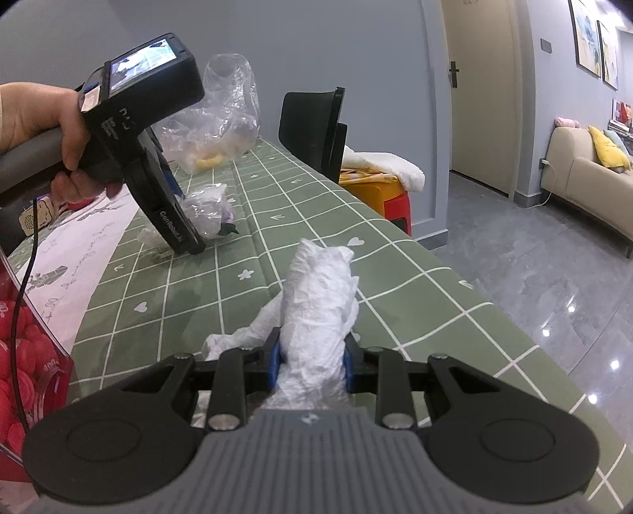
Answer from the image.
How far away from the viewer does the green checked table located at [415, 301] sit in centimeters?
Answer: 18.6 centimetres.
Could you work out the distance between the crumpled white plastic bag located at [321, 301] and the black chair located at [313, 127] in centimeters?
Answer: 54.1 centimetres.
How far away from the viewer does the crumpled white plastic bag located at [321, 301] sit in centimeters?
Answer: 10.9 centimetres.
